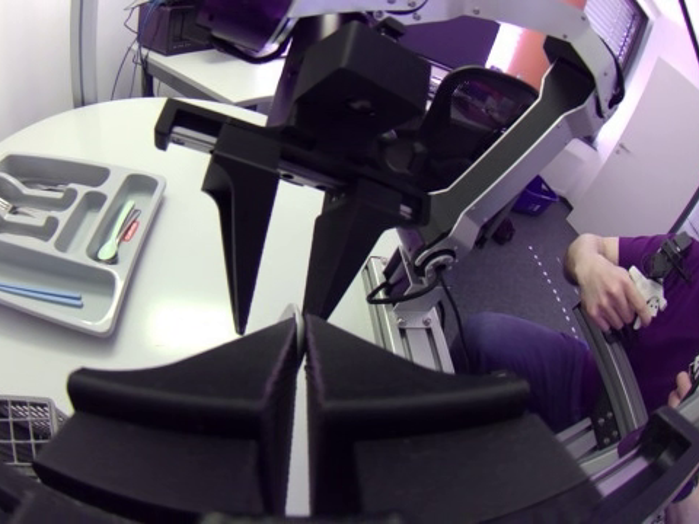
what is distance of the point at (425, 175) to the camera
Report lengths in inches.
42.9

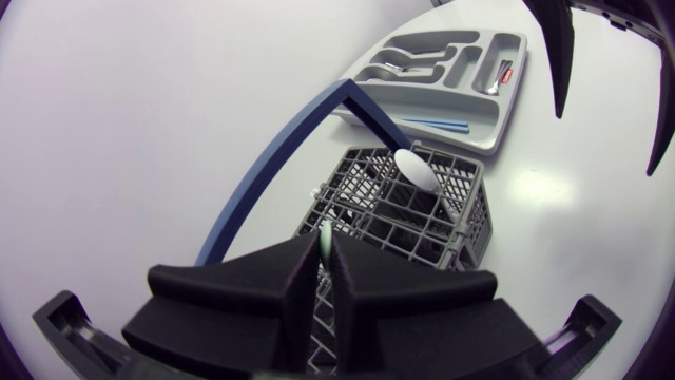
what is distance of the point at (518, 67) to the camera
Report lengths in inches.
9.8

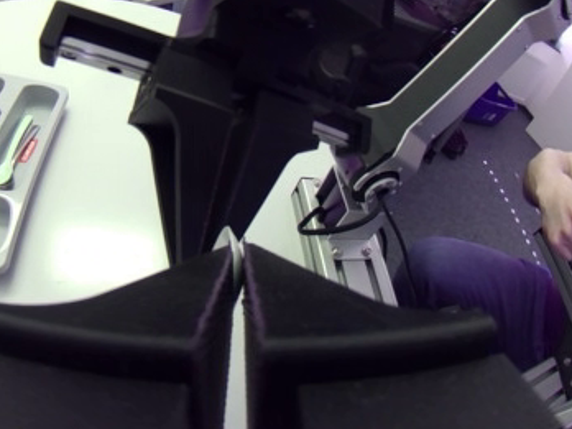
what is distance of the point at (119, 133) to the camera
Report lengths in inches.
18.1

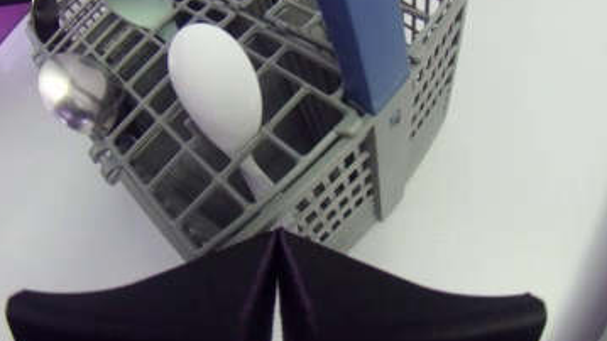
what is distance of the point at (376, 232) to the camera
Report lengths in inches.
8.4

